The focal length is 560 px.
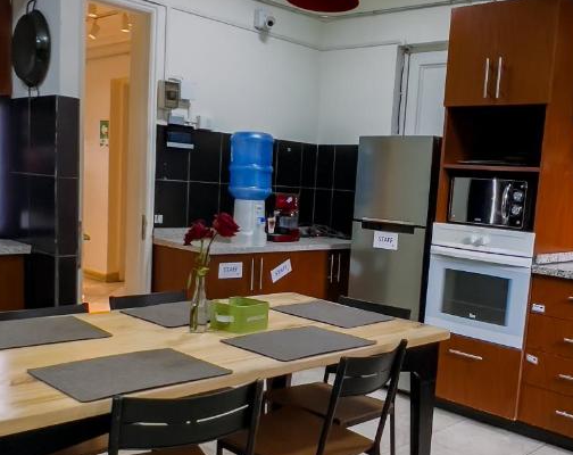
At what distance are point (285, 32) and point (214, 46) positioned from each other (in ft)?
2.28

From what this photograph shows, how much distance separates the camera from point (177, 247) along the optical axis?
3.57 metres

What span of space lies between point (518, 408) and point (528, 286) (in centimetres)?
66

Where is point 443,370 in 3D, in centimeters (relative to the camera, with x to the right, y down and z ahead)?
(92, 80, 332)

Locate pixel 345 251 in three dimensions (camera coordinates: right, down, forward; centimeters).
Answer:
(43, 16, 407)

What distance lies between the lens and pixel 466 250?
3128 mm

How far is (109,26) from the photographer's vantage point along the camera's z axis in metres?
5.28

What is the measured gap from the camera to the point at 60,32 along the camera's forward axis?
2.75 meters

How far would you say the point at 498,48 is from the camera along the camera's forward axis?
294 centimetres

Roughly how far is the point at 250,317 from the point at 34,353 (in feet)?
2.13

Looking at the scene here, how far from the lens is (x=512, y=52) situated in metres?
2.89

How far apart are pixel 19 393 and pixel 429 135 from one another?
2.91 metres

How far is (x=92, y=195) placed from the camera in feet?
19.6

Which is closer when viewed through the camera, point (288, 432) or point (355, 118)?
point (288, 432)

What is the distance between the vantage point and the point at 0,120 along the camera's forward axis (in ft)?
10.4

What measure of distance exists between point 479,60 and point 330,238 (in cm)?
180

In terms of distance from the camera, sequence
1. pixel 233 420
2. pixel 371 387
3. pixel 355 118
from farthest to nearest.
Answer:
pixel 355 118
pixel 371 387
pixel 233 420

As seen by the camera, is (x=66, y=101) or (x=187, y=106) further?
(x=187, y=106)

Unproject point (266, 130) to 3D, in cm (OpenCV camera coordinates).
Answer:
(-15, -77, 436)

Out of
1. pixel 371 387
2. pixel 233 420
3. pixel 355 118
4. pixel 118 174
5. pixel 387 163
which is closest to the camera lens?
pixel 233 420

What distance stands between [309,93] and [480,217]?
80.2 inches

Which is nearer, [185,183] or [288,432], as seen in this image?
[288,432]

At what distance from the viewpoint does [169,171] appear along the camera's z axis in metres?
3.83
